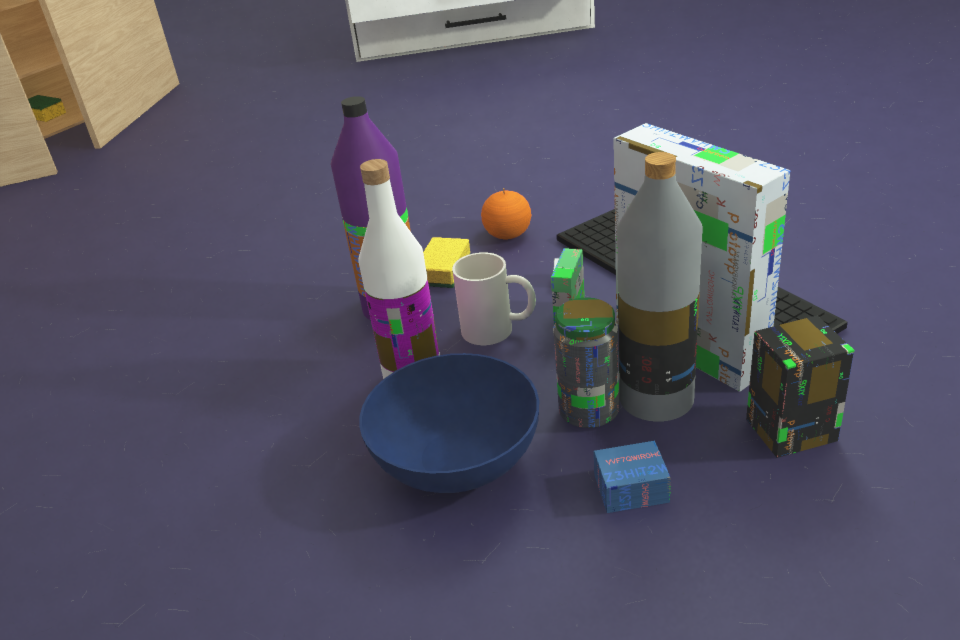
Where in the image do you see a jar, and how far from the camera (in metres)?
(587, 362), 0.957 metres

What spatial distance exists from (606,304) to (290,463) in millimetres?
409

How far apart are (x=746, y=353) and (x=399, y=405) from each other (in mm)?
408

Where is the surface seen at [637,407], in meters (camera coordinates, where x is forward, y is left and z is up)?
(1.018, -0.183, -0.102)

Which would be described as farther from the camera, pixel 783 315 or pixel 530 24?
pixel 530 24

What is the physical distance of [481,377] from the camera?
3.420 feet

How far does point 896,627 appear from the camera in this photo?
771mm

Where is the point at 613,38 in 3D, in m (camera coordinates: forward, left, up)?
(2.154, -0.328, 0.691)

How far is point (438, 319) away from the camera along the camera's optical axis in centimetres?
123.5

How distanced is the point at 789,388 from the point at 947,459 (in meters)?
0.195

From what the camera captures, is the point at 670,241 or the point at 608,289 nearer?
the point at 670,241

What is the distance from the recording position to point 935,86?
1718mm

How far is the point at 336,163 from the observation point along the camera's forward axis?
1.121 metres

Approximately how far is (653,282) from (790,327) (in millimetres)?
158

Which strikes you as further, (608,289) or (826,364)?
(608,289)

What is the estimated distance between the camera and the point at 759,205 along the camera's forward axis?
90.6 centimetres

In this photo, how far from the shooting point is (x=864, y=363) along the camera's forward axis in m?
1.064

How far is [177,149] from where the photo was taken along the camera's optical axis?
1.854 metres

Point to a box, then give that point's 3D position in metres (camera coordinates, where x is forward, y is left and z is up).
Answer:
(798, 385), at (0.897, -0.326, -0.067)
